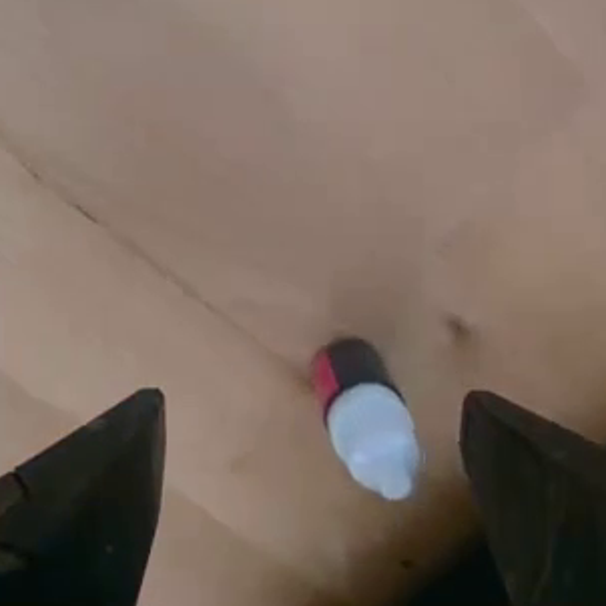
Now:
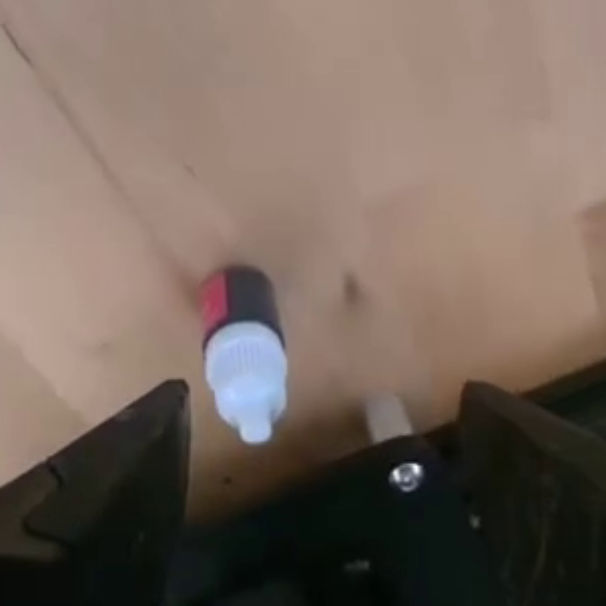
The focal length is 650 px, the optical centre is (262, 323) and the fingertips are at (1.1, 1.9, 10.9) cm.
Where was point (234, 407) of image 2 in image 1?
[367, 468]
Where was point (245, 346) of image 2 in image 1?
[361, 407]
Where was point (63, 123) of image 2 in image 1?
[143, 266]
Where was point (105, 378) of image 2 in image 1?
[252, 493]
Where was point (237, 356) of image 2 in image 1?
[356, 418]
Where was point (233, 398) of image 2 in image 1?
[363, 459]
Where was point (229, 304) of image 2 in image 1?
[337, 376]
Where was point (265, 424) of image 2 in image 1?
[404, 479]
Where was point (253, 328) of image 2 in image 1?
[364, 389]
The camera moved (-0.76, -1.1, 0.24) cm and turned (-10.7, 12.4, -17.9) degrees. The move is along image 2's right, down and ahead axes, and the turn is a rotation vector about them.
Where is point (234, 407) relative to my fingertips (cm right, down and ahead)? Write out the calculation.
Match in image 1: (367, 468)
Lens distortion: small
Corrected for the turn = (367, 468) rotated by (10.7, -12.4, 17.9) degrees = (197, 348)
Shift in y = 348 - 407 = -59 px
Pixels from centre = 348 - 323 = 25 px
Depth = (focal length · move down - pixels from centre · move ahead) / shift = (650 · (-1.1) - 25 · 0.24) / (-59) = (-715 - 6) / (-59) = -721 / (-59) = 12.2 cm
Right of the camera = (x - centre x) · depth / focal length = (234 - 262) · 12.2 / 650 = -0.5 cm
Down from the camera = (y - centre y) · depth / focal length = (407 - 323) · 12.2 / 650 = 1.6 cm
From the fingertips = (right, down, depth) - fingertips = (-0.5, 1.6, 12.2) - (1.1, 1.9, 10.9) = (-1.6, -0.3, 1.3) cm
Is that point where the fingertips would close? maybe
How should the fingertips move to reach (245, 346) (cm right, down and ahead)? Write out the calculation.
Match in image 1: (361, 407)
Lens distortion: small
Corrected for the turn = (361, 407) rotated by (10.7, -12.4, 17.9) degrees = (210, 291)
Shift in y = 291 - 346 = -55 px
Pixels from centre = 291 - 323 = -32 px
Depth = (focal length · move down - pixels from centre · move ahead) / shift = (650 · (-1.1) - (-32) · 0.24) / (-55) = (-715 - (-7.68)) / (-55) = -707.32 / (-55) = 12.9 cm
Right of the camera = (x - centre x) · depth / focal length = (245 - 262) · 12.9 / 650 = -0.3 cm
Down from the camera = (y - centre y) · depth / focal length = (346 - 323) · 12.9 / 650 = 0.5 cm
From the fingertips = (right, down, depth) - fingertips = (-0.3, 0.5, 12.9) - (1.1, 1.9, 10.9) = (-1.4, -1.4, 2.0) cm
Is that point where the fingertips would close? no
